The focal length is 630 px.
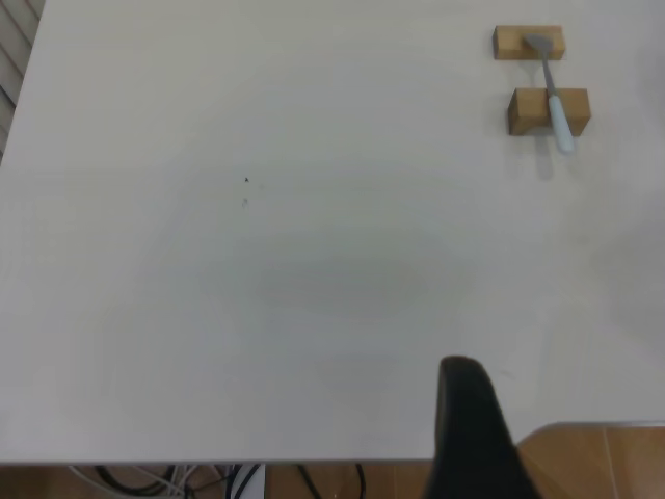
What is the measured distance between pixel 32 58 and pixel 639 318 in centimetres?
58.8

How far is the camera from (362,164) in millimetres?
558

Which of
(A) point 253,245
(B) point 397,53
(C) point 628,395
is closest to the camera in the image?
(C) point 628,395

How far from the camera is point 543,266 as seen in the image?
51.3 cm

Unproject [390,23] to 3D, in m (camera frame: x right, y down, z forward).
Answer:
(0.049, -0.229, 0.626)

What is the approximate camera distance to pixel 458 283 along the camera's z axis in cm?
50.9

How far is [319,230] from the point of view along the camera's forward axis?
0.53m

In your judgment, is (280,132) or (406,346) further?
(280,132)

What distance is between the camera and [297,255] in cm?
52.2

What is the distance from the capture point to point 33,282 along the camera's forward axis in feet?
1.70

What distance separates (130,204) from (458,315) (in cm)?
29.0

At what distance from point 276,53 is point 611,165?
1.055 ft

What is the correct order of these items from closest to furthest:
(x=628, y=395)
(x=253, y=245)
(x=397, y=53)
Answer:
1. (x=628, y=395)
2. (x=253, y=245)
3. (x=397, y=53)

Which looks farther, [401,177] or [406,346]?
[401,177]

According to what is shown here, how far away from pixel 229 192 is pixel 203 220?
0.111 feet

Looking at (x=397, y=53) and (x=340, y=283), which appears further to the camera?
(x=397, y=53)

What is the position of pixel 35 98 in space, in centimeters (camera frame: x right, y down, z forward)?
(-28.1, -14.7, 59.5)

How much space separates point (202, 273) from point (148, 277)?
1.71 inches

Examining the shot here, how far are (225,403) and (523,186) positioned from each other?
0.30m

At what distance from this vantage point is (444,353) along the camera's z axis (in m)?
0.48

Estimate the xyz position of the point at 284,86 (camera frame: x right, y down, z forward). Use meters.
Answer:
(-0.052, -0.159, 0.596)

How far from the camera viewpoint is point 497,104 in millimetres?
581

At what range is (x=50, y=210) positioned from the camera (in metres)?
0.54
